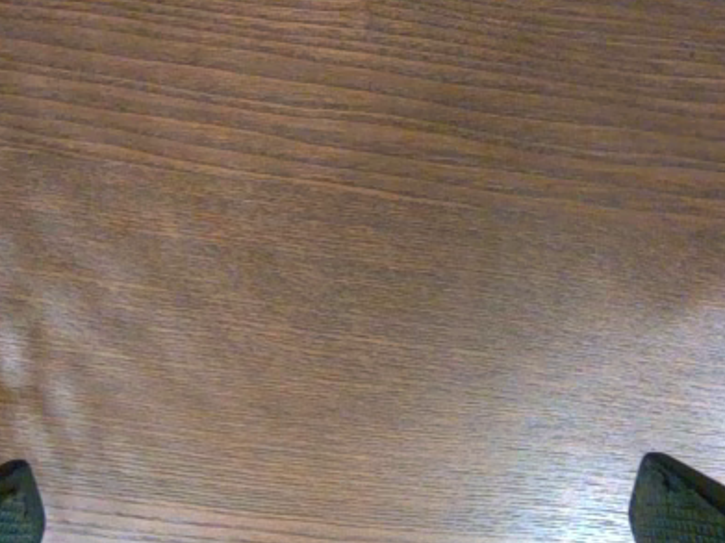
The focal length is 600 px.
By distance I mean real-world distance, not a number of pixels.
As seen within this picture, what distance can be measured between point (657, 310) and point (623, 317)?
0.011 meters

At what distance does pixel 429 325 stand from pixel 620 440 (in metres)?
0.085

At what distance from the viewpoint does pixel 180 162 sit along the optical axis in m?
0.207

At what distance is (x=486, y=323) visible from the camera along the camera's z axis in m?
0.217

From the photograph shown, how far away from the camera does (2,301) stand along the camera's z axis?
0.226 m

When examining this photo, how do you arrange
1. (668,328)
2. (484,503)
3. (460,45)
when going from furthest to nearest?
(484,503)
(668,328)
(460,45)

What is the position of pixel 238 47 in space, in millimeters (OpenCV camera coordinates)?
(-41, -73, 196)

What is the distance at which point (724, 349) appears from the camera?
21.5 centimetres

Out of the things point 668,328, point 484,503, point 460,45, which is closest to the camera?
point 460,45

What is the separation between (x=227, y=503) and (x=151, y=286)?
0.096 meters

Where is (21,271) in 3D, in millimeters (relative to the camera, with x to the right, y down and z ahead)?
(-129, 0, 222)

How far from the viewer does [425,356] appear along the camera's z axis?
0.727 feet

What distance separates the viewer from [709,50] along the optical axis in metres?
0.189

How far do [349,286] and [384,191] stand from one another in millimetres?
36

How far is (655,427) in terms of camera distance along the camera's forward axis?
0.224 m

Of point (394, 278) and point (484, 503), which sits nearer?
point (394, 278)

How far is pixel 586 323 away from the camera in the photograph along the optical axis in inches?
8.46

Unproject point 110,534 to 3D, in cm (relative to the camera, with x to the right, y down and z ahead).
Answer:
(-10.9, 11.3, 25.3)

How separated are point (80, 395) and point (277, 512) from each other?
0.302ft

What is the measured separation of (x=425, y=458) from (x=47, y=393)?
15.3cm

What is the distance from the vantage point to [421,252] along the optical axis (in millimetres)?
211

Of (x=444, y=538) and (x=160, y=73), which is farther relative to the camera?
(x=444, y=538)
